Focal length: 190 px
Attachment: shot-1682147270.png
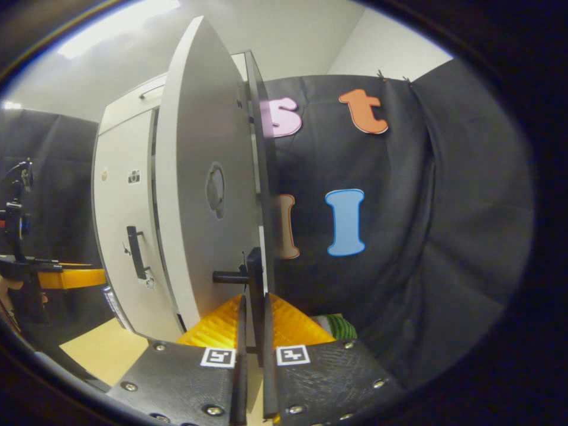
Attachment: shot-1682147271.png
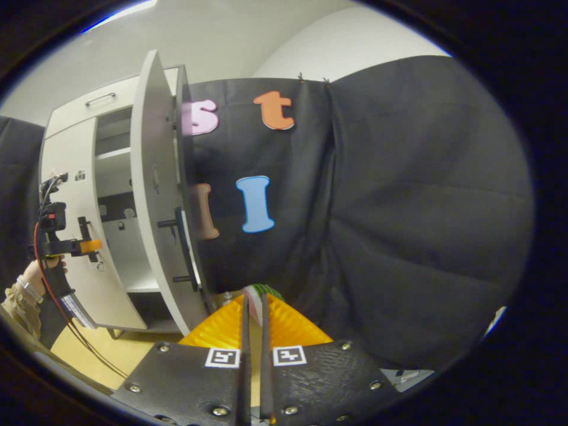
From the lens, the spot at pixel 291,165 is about 66.5 centimetres away.
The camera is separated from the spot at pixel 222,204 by 63.8 centimetres.
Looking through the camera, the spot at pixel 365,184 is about 58.7 centimetres away.
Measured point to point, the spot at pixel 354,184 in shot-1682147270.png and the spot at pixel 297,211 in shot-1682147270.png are 19.2 centimetres apart.
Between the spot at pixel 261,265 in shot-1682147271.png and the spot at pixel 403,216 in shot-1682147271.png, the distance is 55.5 centimetres.
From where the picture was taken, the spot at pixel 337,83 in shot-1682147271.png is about 57.6 centimetres away.
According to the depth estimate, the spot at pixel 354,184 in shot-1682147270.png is 52.1 centimetres from the camera.
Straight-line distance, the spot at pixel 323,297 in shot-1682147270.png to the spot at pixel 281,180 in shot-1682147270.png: 46.1 centimetres.
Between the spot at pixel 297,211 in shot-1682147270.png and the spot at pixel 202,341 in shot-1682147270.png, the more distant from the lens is the spot at pixel 297,211 in shot-1682147270.png.
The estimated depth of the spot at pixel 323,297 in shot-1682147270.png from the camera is 58.6 centimetres.
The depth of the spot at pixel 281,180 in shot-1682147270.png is 55.6 centimetres.
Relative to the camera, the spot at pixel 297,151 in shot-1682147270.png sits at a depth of 54.8 centimetres.
